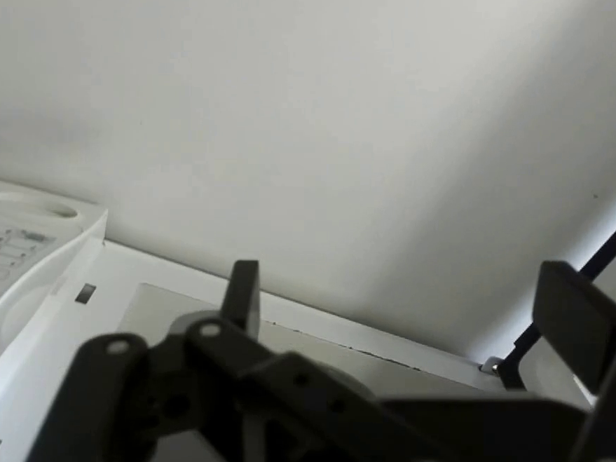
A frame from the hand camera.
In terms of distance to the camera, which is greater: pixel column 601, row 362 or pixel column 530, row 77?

Pixel column 530, row 77

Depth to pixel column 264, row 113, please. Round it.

~17 in

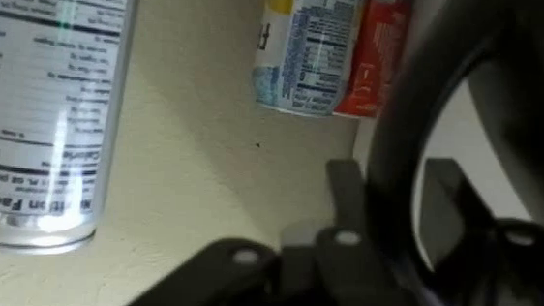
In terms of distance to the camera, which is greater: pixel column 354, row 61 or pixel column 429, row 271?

Pixel column 354, row 61

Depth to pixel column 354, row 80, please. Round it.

~19 in

